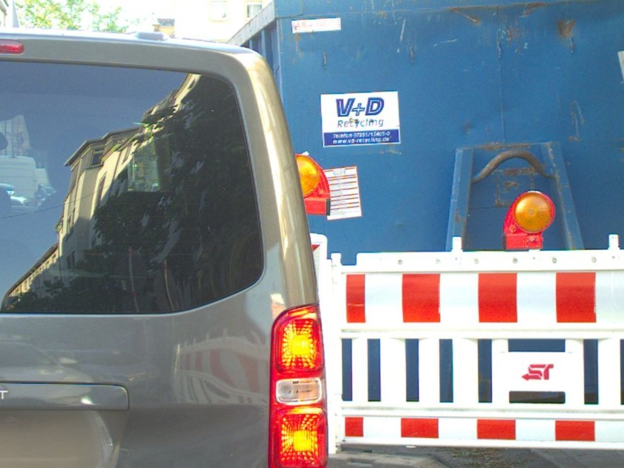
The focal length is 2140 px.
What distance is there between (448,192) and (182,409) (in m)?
7.40

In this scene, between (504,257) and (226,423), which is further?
(504,257)

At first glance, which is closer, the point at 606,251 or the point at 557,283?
the point at 557,283

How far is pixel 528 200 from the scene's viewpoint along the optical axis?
1231cm

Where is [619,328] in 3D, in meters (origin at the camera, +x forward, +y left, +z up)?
(10.59, -1.51, -0.46)

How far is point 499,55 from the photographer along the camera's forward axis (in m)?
12.3

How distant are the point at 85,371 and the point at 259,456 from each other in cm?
46

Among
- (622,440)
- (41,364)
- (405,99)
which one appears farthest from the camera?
(405,99)

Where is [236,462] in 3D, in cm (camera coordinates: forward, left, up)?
(503, 18, -53)

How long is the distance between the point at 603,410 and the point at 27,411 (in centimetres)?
852

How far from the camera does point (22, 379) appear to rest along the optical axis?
493 cm

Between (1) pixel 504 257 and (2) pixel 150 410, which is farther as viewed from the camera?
(1) pixel 504 257

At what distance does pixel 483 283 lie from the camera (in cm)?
1085

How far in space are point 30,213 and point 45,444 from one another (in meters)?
0.54

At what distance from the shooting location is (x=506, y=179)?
39.7 ft

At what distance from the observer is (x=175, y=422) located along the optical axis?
497 centimetres

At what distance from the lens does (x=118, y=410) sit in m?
4.94

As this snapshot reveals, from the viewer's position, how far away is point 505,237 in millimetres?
12327

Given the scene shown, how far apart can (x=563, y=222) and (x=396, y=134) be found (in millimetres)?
1081

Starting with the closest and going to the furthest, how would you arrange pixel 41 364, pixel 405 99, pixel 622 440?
pixel 41 364 < pixel 622 440 < pixel 405 99

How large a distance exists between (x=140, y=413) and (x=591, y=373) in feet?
25.0

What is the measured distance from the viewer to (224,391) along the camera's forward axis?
16.5 ft

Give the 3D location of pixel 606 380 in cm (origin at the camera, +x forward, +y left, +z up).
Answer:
(1248, -170, -84)
